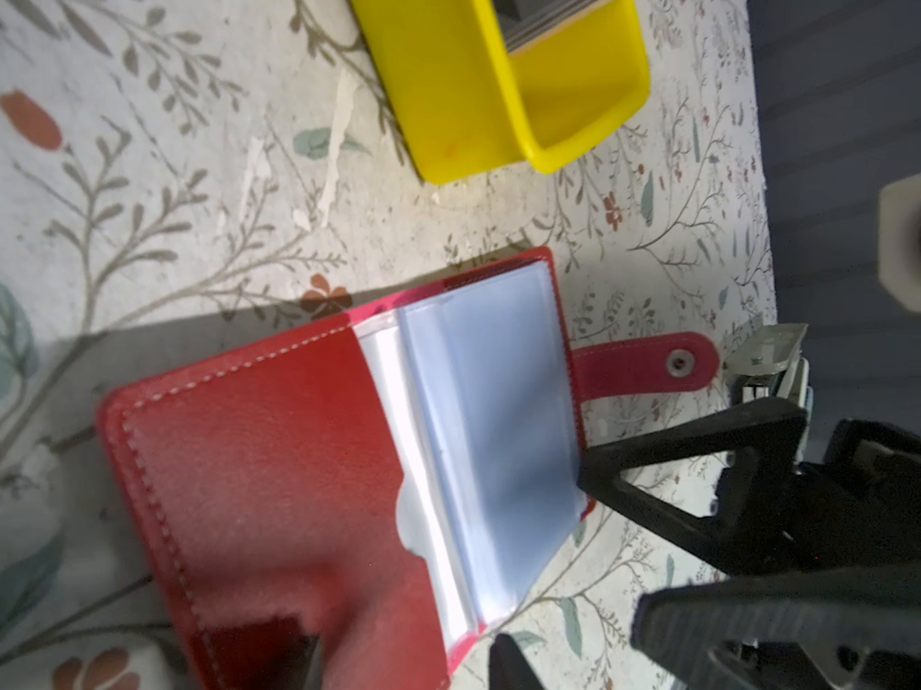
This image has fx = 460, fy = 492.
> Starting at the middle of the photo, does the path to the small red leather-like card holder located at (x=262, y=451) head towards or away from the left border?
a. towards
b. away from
a. towards
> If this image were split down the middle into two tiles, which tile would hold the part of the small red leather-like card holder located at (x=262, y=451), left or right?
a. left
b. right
a. left
